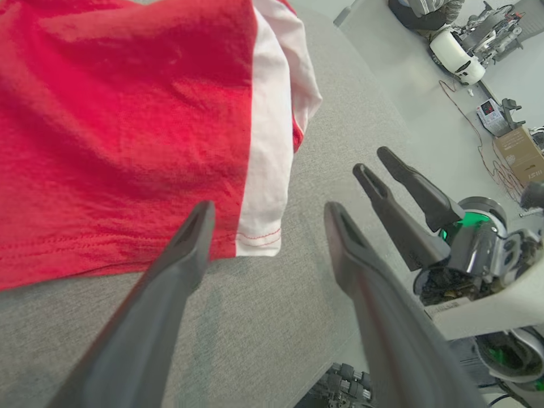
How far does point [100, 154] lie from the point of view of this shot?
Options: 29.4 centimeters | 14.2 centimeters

14.2 centimeters

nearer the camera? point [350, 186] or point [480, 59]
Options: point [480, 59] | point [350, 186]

point [350, 186]

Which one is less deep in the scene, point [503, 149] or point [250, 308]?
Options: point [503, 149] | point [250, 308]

point [250, 308]

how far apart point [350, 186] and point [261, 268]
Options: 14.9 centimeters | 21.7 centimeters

14.9 centimeters

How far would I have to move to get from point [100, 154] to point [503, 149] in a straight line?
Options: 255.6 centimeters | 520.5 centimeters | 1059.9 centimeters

255.6 centimeters

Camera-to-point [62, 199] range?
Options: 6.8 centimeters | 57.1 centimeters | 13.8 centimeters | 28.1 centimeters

13.8 centimeters

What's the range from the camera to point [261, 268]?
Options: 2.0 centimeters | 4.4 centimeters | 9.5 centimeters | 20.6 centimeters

20.6 centimeters

